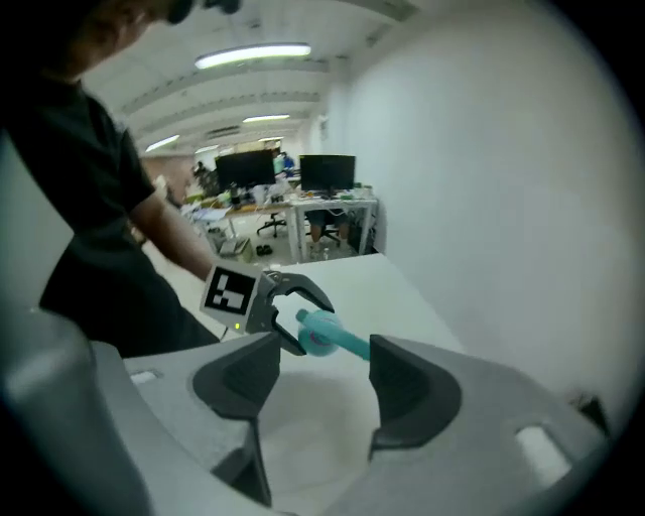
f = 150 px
Point (309, 304) sits 0.5 metres from the camera.
Of point (301, 119) and point (392, 166), the one sitting further away is point (301, 119).
The straight-line distance between point (309, 304) and point (235, 154) is 1.6 metres.
The distance of point (392, 166) from point (300, 248) is about 1.4 metres.
From the camera's viewpoint, the farther of point (300, 248) and point (415, 235) is point (300, 248).
